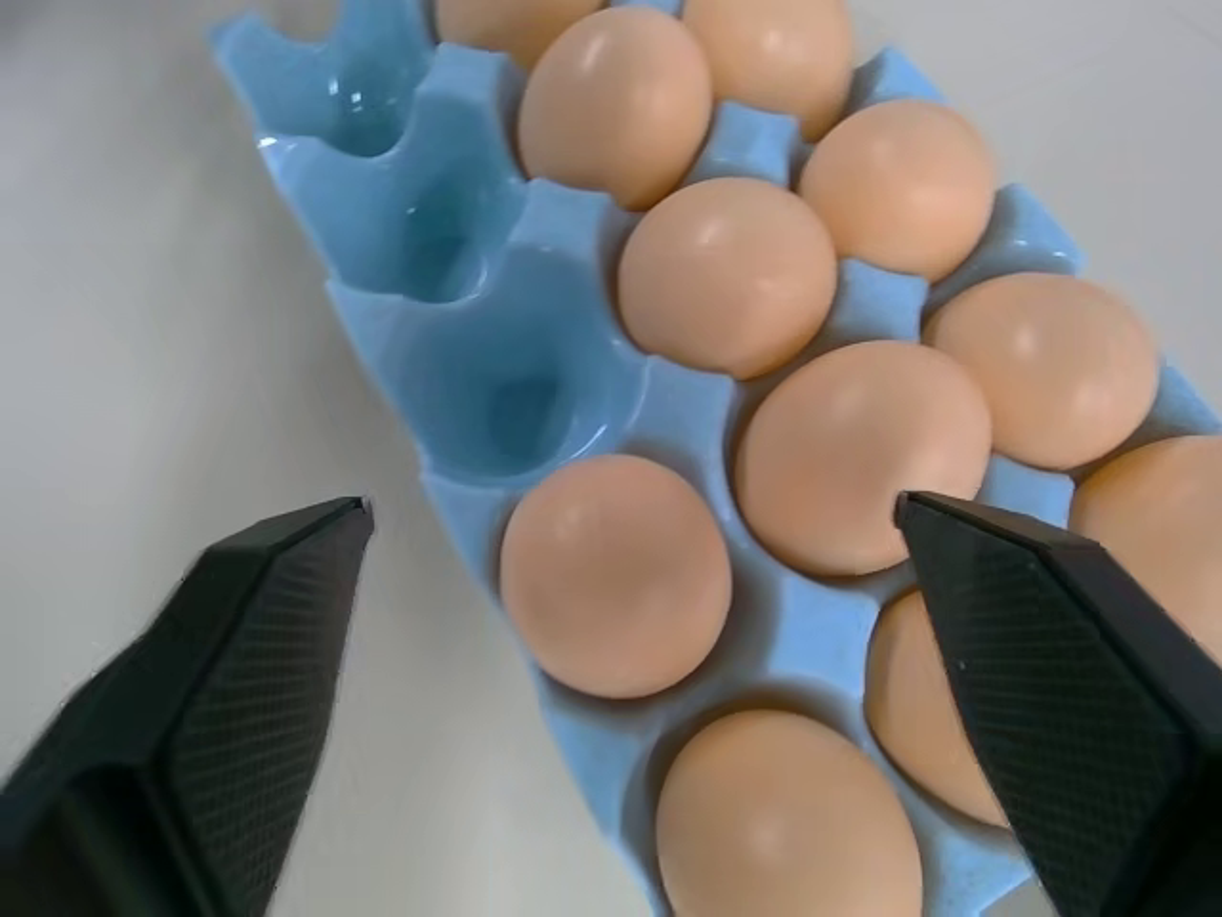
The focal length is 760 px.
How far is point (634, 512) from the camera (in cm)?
11.3
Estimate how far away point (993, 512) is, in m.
0.086
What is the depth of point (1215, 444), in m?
0.129
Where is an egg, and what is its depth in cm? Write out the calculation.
Pixel: (615, 572)
Endpoints: (562, 468), (671, 686)
Span in the image = sqrt((671 - 562)**2 + (686 - 468)**2) = 244 px
Real span ~ 3.8 cm
Depth = focal length * real span / span in the image = 760 * 3.8 / 244 = 11.8 cm
